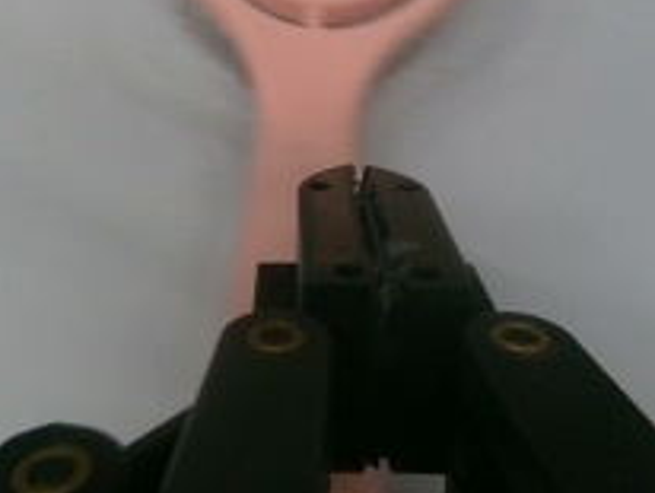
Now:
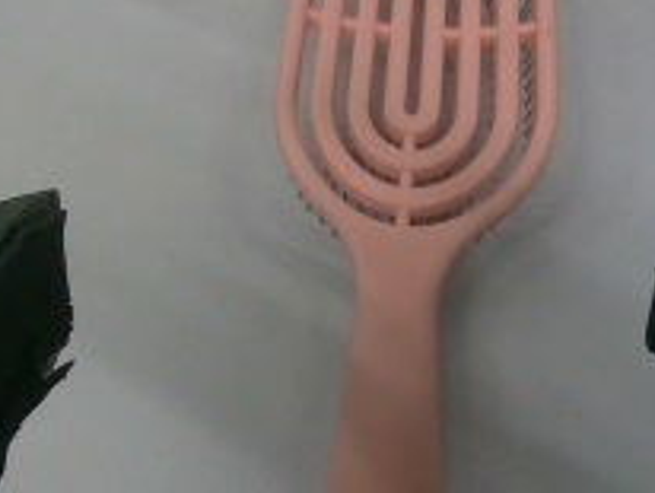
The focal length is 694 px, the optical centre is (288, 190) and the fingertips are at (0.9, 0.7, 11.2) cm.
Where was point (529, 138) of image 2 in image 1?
out of view
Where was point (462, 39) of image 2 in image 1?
out of view
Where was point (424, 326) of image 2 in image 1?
[341, 144]
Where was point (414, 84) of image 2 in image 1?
out of view
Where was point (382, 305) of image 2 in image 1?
[290, 120]
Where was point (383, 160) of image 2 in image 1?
out of view
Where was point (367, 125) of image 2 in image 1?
out of view
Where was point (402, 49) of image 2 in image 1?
out of view
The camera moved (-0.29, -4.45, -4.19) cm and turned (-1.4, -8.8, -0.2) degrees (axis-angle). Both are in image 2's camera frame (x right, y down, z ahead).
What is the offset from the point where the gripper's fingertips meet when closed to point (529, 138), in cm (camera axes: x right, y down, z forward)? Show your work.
Match in image 1: out of view, so can't triangulate
Depth: about 17.5 cm
Right of the camera = (x - centre x) * depth / focal length = (529 - 288) * 17.5 / 694 = 6.1 cm
Down from the camera = (y - centre y) * depth / focal length = (138 - 190) * 17.5 / 694 = -1.3 cm
From the fingertips = (right, down, depth) - fingertips = (6.1, -1.3, 17.5) - (0.9, 0.7, 11.2) = (5.2, -2.0, 6.3) cm
Would closing now pinch that exact spot? no
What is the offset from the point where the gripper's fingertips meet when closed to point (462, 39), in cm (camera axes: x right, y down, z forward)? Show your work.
Match in image 1: out of view, so can't triangulate
Depth: about 18.6 cm
Right of the camera = (x - centre x) * depth / focal length = (462 - 288) * 18.6 / 694 = 4.7 cm
Down from the camera = (y - centre y) * depth / focal length = (39 - 190) * 18.6 / 694 = -4.0 cm
From the fingertips = (right, down, depth) - fingertips = (4.7, -4.0, 18.6) - (0.9, 0.7, 11.2) = (3.8, -4.7, 7.4) cm
Would closing now pinch that exact spot? no
